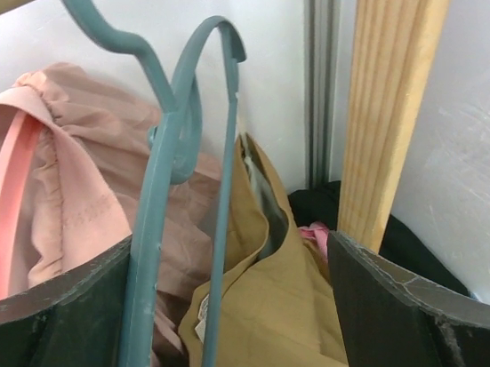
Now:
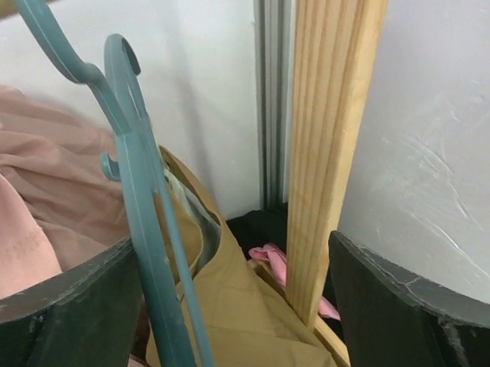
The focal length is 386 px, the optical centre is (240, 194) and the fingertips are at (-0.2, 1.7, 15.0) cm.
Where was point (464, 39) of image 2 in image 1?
out of view
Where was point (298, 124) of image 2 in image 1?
[356, 91]
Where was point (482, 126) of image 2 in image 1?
out of view
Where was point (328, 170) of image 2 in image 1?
[388, 137]
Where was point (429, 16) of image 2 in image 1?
out of view
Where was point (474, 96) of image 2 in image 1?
out of view
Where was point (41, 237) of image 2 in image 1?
[112, 201]
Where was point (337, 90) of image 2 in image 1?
[402, 50]
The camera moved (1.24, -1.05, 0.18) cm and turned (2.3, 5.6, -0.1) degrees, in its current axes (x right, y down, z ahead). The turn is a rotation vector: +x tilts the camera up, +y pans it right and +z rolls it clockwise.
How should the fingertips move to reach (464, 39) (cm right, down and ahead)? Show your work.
In image 1: out of view, so can't triangulate
Depth by eye ≈ 28.2 cm
Right of the camera ≈ 16.6 cm
Down from the camera ≈ -11.5 cm
From the fingertips = (right, down, depth) - fingertips = (16.6, -11.5, 28.2) - (-0.2, 1.7, 15.0) = (16.8, -13.2, 13.2) cm
Between the fingers? no
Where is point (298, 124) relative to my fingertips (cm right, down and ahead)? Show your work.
In image 1: (356, 91)
Lens distortion: small
Without the rotation = (356, 91) rotated by (-2.3, -5.6, 0.1) degrees = (315, 110)
Parallax in x = 315 - 298 = 17 px
Pixels from centre = 315 - 240 = 75 px
Depth = (focal length · move right - pixels from centre · move ahead) / parallax = (386 · 1.24 - 75 · 0.18) / 17 = (478.64 - 13.5) / 17 = 465.14 / 17 = 27.4 cm
Right of the camera = (x - centre x) · depth / focal length = (298 - 240) · 27.4 / 386 = 4.1 cm
Down from the camera = (y - centre y) · depth / focal length = (124 - 194) · 27.4 / 386 = -5.0 cm
From the fingertips = (right, down, depth) - fingertips = (4.1, -5.0, 27.4) - (-0.2, 1.7, 15.0) = (4.3, -6.7, 12.4) cm
Between the fingers? no
